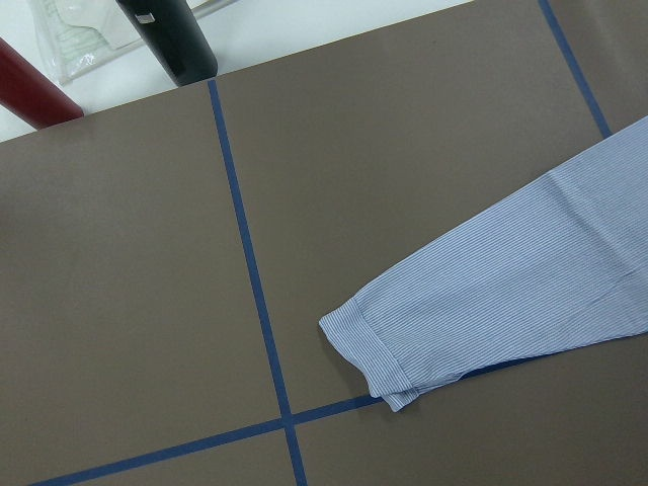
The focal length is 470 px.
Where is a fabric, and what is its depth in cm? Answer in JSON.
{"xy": [541, 275], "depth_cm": 47.1}
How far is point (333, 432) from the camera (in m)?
0.46
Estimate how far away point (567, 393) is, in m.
0.44
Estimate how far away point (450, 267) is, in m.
0.48
